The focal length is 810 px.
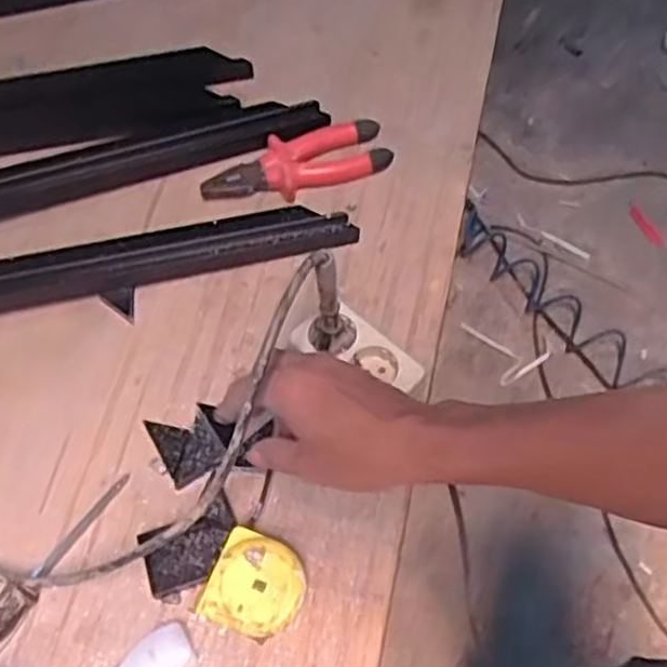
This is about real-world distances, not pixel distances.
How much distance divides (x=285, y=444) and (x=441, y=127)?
401mm

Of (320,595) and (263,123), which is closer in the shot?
(320,595)

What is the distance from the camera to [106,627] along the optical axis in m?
0.57

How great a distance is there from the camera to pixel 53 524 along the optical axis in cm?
62.0

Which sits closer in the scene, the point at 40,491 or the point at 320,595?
the point at 320,595

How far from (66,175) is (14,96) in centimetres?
12.5

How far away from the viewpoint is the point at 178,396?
0.66 m

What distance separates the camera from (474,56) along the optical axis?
0.81m

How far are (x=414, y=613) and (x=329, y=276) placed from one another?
0.94 metres

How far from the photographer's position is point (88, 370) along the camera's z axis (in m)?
0.68

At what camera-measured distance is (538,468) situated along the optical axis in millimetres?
444

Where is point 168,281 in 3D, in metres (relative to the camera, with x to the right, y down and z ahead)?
(-0.143, -0.045, 0.711)

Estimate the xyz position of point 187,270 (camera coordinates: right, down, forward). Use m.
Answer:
(-0.125, -0.054, 0.705)

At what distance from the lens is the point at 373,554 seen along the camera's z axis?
587 millimetres

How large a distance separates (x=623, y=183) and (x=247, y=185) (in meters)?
1.23

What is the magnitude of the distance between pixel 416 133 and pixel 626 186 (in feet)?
3.56

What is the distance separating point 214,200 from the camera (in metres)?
0.74

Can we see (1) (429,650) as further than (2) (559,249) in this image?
No

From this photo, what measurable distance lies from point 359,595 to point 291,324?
0.719 ft

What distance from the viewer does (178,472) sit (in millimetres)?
618

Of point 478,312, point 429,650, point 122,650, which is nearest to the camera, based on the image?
point 122,650

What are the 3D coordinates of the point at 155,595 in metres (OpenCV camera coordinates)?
(-0.125, 0.184, 0.569)

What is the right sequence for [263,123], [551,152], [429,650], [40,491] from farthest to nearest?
[551,152]
[429,650]
[263,123]
[40,491]
